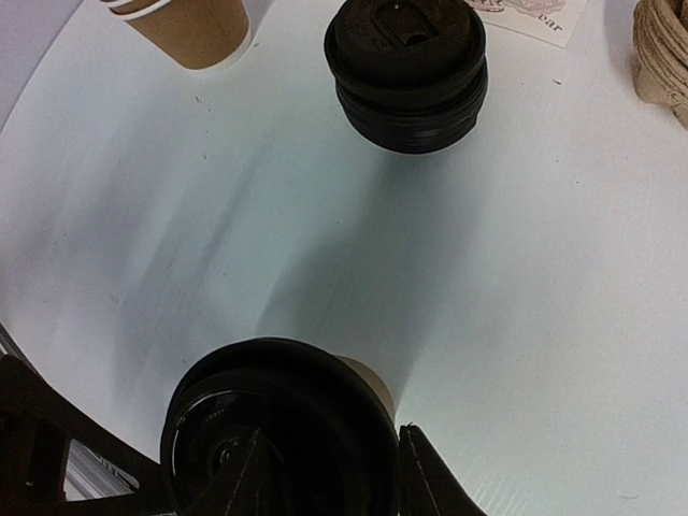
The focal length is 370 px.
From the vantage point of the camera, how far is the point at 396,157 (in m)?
0.215

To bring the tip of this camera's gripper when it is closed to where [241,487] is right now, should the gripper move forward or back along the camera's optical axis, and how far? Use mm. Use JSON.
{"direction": "back", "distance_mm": 27}

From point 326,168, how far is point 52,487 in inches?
9.01

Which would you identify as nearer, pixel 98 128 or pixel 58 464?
pixel 58 464

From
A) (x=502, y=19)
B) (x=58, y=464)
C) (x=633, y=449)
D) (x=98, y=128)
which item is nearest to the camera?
(x=58, y=464)

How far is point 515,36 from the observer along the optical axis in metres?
0.214

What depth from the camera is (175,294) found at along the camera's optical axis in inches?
9.01

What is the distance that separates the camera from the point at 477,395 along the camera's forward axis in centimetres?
18.5

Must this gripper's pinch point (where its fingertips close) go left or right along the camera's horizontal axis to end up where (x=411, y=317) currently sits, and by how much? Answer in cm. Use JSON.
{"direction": "right", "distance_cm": 4.2}

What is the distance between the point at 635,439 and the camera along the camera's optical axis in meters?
0.158

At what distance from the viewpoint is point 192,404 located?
10.3cm

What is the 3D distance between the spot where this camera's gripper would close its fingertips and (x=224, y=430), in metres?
0.035

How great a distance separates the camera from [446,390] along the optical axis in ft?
0.619

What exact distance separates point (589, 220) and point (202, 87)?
28.8 centimetres

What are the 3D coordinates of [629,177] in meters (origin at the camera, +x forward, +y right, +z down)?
(0.185, 0.191, -0.053)

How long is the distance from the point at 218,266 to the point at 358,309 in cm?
9.2

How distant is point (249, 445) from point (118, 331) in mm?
205

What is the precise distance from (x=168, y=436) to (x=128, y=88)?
302 mm

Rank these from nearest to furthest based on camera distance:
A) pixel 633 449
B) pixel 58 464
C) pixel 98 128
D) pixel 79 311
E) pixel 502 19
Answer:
pixel 58 464
pixel 633 449
pixel 502 19
pixel 79 311
pixel 98 128

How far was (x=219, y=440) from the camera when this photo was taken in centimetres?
10.1

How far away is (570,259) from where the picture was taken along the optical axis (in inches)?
7.33

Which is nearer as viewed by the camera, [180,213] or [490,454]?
[490,454]

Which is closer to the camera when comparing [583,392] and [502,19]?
[583,392]

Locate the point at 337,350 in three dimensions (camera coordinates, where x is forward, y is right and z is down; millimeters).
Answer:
(204, 0, 52)

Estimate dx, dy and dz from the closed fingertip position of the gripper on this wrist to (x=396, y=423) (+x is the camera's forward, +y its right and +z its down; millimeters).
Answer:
(97, 34, 40)

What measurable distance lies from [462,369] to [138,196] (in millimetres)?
251

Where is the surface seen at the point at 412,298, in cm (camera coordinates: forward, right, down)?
(20.1, 4.2, 2.2)
